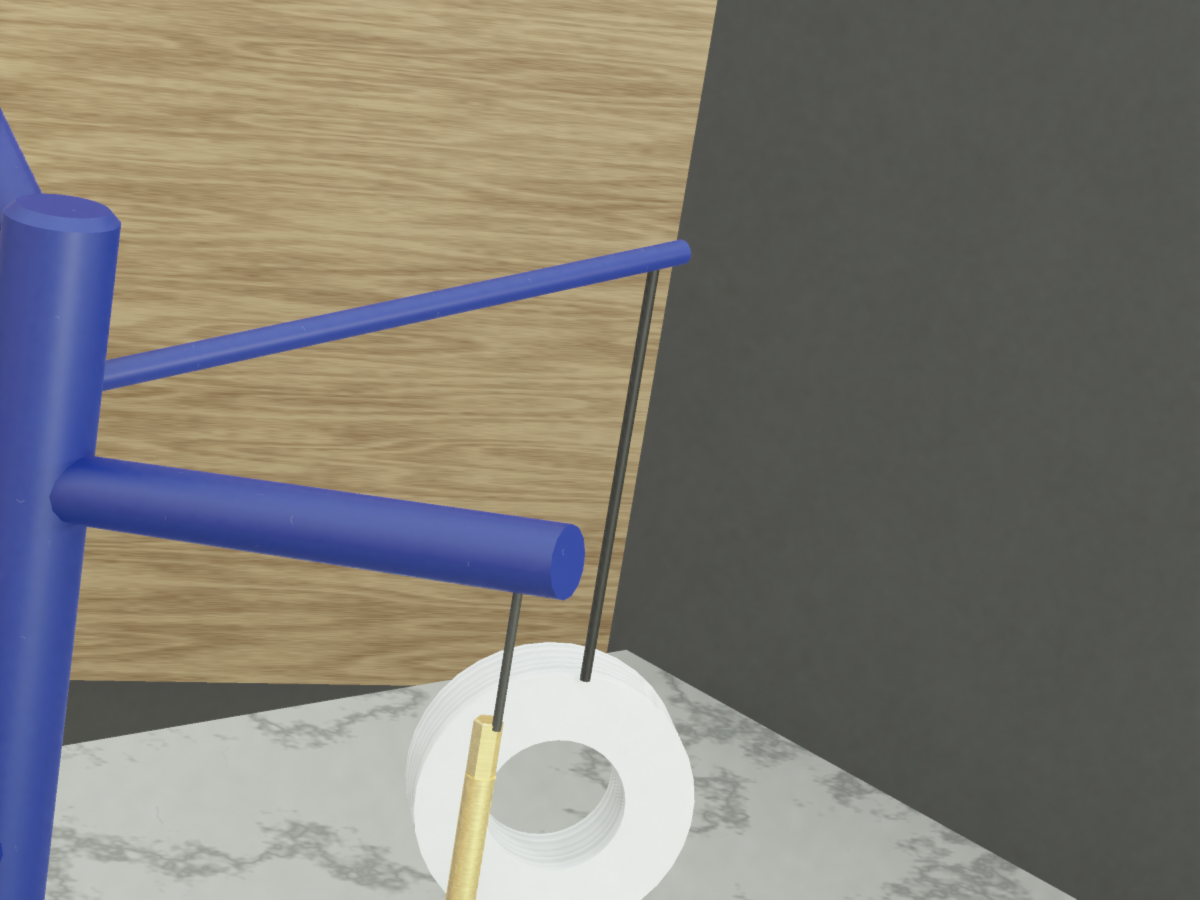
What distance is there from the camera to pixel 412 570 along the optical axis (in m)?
0.492

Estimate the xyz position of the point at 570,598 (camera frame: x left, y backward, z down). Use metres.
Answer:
(0.029, -2.979, 0.148)

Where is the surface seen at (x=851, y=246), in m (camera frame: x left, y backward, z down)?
(-0.102, -1.214, -0.083)

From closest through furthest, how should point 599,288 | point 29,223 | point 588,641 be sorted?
1. point 29,223
2. point 588,641
3. point 599,288

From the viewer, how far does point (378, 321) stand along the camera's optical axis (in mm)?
575

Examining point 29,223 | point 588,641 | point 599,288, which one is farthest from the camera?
point 599,288

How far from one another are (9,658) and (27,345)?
0.058 metres

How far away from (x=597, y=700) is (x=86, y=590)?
2200 millimetres

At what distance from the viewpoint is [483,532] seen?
48.5 cm

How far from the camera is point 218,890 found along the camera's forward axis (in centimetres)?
104.5

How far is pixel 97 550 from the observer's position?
2796mm

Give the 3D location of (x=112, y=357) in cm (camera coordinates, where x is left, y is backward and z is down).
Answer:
(44.8, -273.9, -8.5)

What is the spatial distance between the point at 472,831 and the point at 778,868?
0.649 metres

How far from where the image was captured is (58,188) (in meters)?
2.671

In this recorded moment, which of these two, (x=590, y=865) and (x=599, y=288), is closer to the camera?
(x=590, y=865)

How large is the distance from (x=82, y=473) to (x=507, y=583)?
0.278 ft

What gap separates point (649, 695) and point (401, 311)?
0.437 feet

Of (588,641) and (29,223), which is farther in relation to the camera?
(588,641)

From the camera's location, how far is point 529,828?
44.73 inches

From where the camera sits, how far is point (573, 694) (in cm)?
66.0

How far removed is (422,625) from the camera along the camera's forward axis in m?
2.934

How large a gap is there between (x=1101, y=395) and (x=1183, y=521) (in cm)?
5.9
